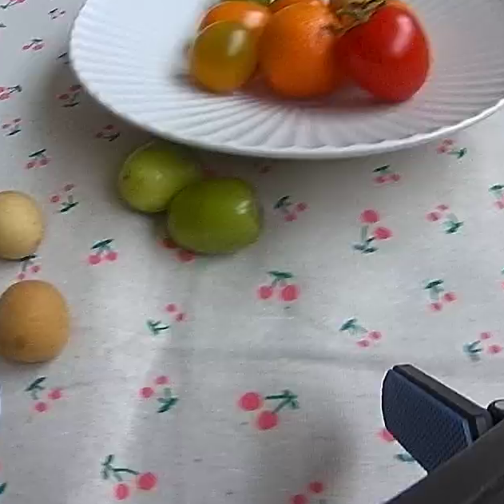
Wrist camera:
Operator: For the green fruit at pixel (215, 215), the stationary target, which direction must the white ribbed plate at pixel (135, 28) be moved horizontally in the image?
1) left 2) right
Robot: 2) right
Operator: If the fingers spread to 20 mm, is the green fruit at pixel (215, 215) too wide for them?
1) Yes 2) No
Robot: 1) Yes
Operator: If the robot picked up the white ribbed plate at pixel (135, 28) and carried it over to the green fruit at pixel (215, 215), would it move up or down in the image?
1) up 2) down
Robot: 2) down
